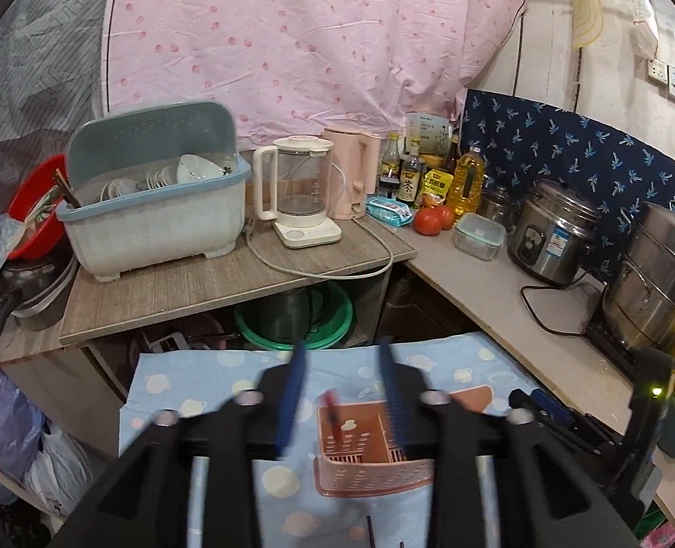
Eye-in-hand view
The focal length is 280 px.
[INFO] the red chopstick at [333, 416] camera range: 25 centimeters
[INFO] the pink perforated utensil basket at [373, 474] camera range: 22 centimeters
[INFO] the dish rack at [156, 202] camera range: 41 centimeters
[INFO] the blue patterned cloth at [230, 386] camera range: 39 centimeters
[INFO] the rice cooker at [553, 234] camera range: 58 centimeters
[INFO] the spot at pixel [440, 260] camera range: 70 centimeters
